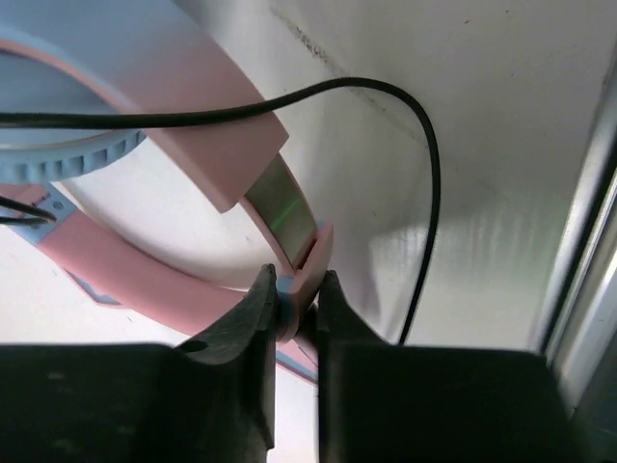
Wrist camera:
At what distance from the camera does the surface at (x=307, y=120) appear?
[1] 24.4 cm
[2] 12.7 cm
2

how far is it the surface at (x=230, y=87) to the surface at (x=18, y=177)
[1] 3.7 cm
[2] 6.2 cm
2

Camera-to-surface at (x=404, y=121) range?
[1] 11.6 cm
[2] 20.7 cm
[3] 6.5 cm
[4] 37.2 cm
1

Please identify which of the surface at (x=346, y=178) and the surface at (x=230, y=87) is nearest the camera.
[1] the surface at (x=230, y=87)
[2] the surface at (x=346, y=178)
1

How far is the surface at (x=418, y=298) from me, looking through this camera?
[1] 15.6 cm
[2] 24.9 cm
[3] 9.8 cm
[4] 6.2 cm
1

